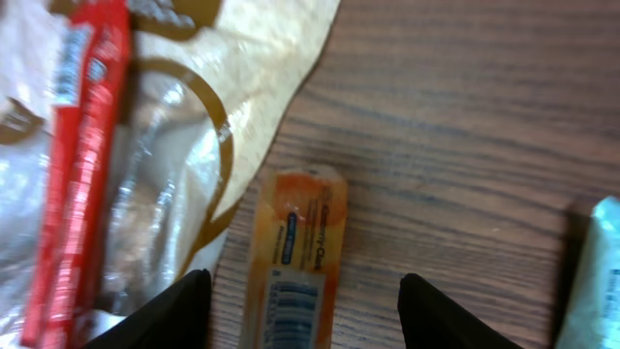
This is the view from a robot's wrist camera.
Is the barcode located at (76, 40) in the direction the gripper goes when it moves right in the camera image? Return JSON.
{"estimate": "no"}
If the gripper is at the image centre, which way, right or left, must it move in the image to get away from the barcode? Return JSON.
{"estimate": "right"}
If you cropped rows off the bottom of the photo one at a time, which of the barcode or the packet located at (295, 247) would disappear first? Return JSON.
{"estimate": "the packet"}
